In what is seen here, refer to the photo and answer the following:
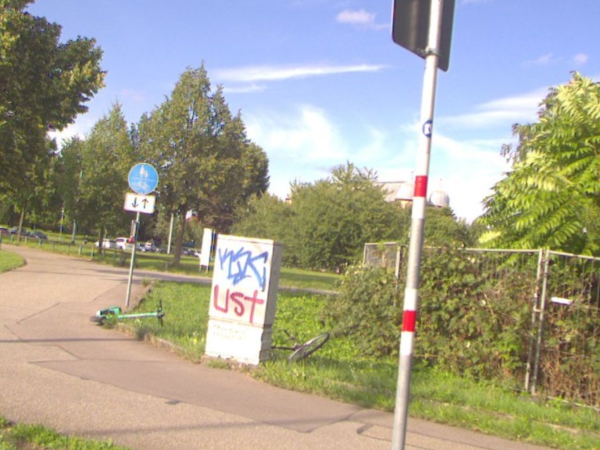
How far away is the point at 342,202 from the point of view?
2417 inches

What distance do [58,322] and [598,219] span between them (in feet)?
25.5

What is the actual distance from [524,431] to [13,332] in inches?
254

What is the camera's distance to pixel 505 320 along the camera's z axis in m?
10.8

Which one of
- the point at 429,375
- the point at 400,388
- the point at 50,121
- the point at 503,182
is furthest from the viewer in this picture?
the point at 50,121

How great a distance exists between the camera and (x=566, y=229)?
964 cm

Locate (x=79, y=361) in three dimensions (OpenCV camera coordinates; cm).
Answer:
(-247, 147, 755)

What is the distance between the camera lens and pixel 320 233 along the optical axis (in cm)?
6118

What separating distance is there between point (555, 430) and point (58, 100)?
1480 cm

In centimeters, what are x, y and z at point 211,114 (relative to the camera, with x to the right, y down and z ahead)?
(-382, -452, 2979)

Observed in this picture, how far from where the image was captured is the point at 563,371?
29.8 ft

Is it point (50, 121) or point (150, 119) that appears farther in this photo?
point (150, 119)

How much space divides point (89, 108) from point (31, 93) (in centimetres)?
153

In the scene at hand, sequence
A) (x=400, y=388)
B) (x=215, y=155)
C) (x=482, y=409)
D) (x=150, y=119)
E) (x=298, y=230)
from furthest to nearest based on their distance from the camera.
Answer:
(x=298, y=230) > (x=150, y=119) > (x=215, y=155) > (x=400, y=388) > (x=482, y=409)

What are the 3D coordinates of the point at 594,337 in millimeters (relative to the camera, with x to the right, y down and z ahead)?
(3827, 1422, 9310)

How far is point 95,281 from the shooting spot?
1876cm

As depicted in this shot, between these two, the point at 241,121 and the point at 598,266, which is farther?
the point at 241,121

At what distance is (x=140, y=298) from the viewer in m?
14.3

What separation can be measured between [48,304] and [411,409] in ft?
26.7

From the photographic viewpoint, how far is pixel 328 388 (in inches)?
291

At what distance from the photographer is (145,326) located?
9.87m

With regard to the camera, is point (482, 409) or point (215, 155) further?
point (215, 155)

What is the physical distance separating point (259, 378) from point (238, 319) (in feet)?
2.87
